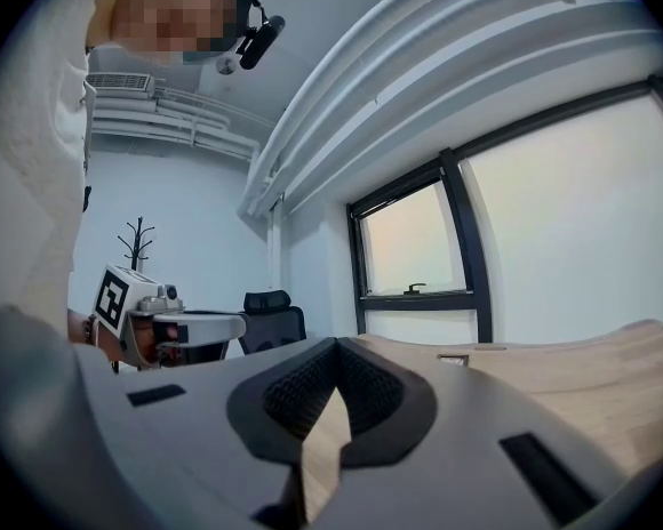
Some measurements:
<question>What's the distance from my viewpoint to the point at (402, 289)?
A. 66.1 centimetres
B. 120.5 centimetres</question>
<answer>B.</answer>
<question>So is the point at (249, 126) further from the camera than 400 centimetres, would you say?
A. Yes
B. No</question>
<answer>B.</answer>
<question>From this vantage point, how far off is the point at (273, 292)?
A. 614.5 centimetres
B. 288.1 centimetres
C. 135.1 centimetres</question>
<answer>C.</answer>
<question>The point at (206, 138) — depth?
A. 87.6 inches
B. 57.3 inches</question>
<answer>B.</answer>
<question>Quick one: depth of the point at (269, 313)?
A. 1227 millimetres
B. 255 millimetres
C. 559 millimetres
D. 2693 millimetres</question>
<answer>A.</answer>
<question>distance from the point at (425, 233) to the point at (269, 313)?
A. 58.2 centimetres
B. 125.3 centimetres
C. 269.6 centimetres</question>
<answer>B.</answer>
